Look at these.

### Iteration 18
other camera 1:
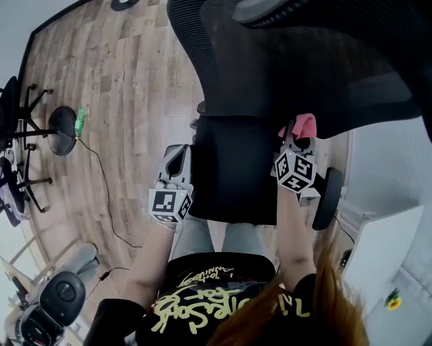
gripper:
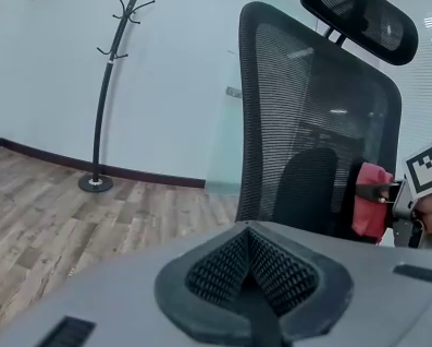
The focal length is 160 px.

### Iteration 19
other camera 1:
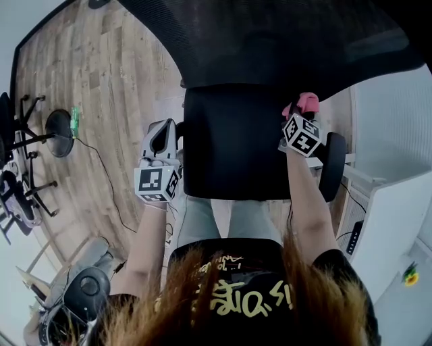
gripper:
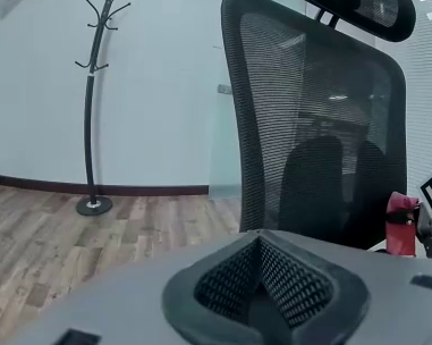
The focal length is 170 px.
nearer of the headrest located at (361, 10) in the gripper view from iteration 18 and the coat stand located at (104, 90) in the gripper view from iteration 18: the headrest
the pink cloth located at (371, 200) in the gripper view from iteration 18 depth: 21.1cm
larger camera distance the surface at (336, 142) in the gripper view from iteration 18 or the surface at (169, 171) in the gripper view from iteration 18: the surface at (169, 171) in the gripper view from iteration 18
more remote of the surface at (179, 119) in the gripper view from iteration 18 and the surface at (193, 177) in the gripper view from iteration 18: the surface at (193, 177) in the gripper view from iteration 18
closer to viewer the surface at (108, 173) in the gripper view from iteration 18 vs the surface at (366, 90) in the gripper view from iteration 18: the surface at (366, 90) in the gripper view from iteration 18
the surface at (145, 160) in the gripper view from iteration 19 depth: 147.5cm
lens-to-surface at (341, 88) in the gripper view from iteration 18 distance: 26.6cm
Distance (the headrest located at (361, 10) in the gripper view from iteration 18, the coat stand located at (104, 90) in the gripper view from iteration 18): 153.3cm
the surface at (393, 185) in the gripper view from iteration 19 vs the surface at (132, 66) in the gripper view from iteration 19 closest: the surface at (393, 185) in the gripper view from iteration 19
